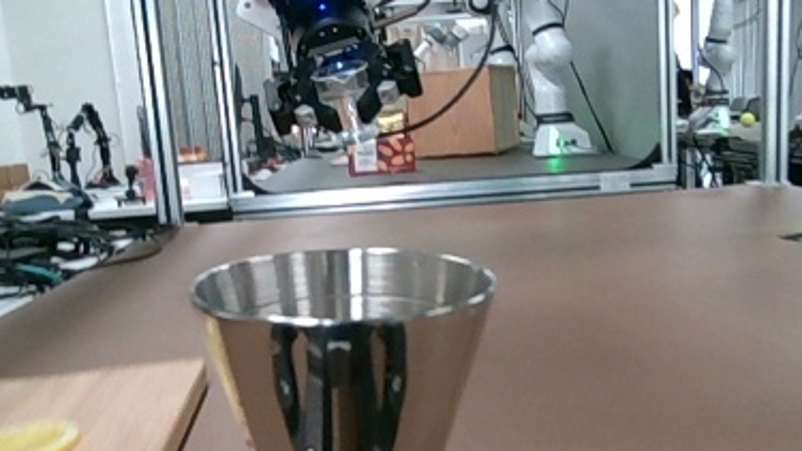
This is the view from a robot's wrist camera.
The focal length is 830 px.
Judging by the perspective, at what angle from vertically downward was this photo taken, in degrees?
Roughly 82 degrees.
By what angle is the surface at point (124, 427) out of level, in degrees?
Roughly 0 degrees.
